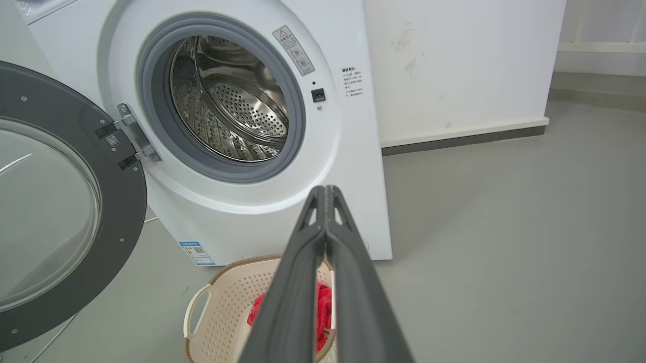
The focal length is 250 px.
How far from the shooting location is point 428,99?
0.978 meters

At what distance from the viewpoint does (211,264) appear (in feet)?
2.575

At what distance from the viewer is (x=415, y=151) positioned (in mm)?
1105

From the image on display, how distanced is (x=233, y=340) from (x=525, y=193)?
943 millimetres

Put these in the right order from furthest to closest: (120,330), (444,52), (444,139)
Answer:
(444,139), (444,52), (120,330)

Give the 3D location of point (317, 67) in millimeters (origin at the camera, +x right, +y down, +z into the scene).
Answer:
(-6, -191, 422)

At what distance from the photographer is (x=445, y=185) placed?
0.895 m

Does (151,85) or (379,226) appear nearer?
(151,85)

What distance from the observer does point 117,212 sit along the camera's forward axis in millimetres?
505

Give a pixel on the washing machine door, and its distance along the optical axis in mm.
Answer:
(55, 211), 421 mm

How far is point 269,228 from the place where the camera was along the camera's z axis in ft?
2.117

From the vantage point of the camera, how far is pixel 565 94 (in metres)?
1.220

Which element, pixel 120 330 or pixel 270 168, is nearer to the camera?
pixel 270 168

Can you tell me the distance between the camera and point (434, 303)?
1.902ft

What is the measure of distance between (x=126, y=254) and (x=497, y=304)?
0.821 meters

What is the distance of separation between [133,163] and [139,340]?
509 millimetres

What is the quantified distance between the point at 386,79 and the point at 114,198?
3.013ft

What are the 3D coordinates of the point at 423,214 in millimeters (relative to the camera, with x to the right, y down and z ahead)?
(335, 112, 812)
